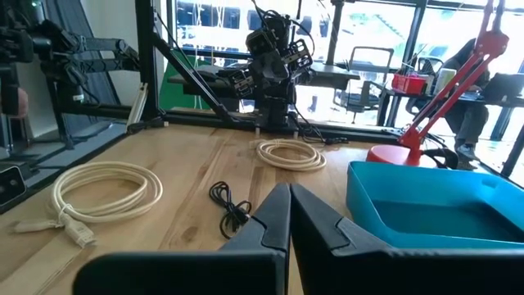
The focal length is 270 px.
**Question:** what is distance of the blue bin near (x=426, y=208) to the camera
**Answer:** about 0.456 m

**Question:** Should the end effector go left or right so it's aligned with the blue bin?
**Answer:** right

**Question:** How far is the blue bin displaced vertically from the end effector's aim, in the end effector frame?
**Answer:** down 0.203 m

